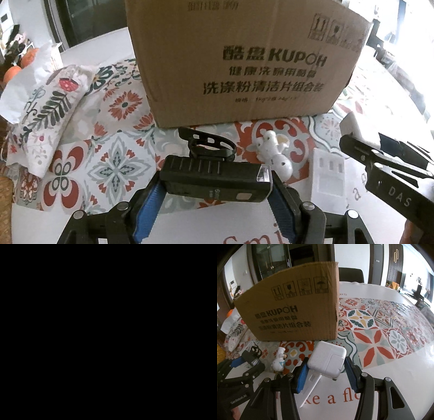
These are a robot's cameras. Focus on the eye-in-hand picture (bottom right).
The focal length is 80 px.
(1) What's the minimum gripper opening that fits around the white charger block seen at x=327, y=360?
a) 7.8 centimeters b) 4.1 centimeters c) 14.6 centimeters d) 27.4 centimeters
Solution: b) 4.1 centimeters
